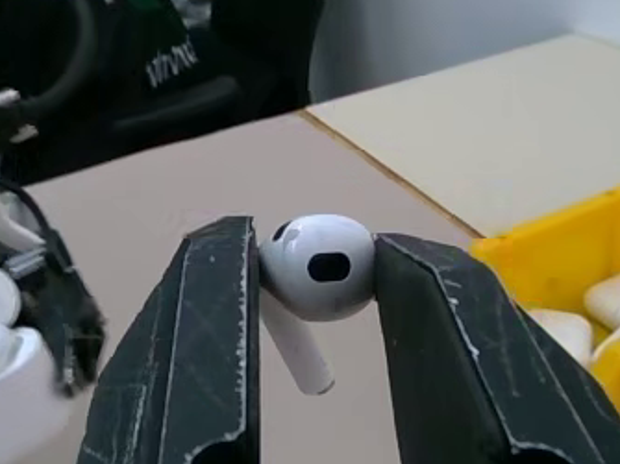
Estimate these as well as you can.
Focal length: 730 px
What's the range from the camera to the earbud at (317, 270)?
roughly 9.8 cm
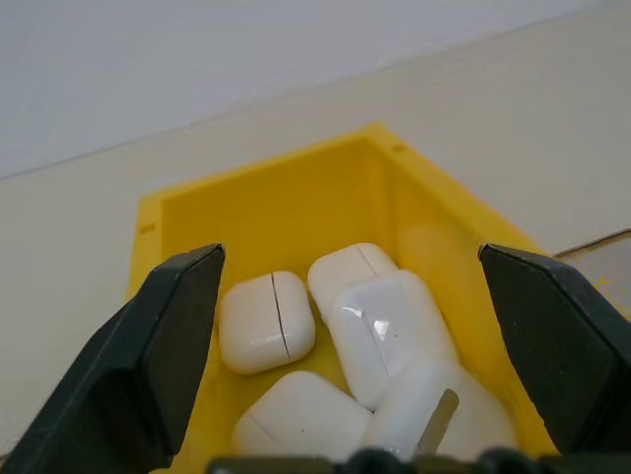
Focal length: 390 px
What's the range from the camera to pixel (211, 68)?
roughly 42.0 cm
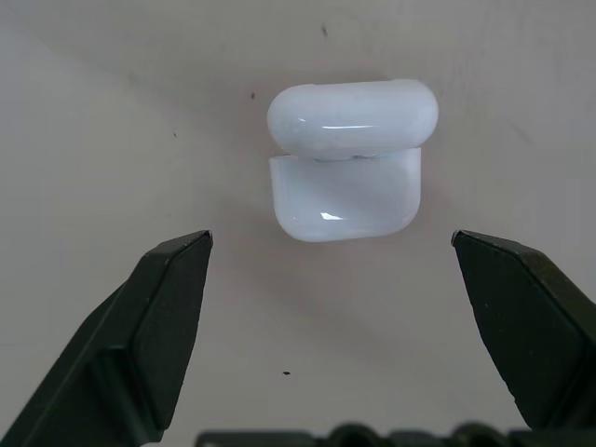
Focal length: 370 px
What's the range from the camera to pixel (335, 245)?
roughly 13.2 cm
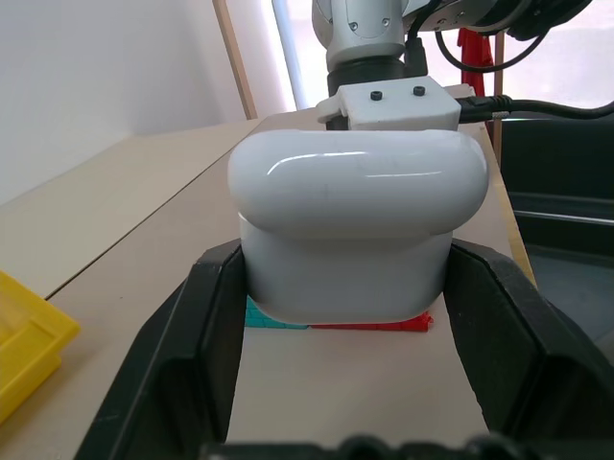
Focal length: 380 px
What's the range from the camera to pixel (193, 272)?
roughly 7.7 cm
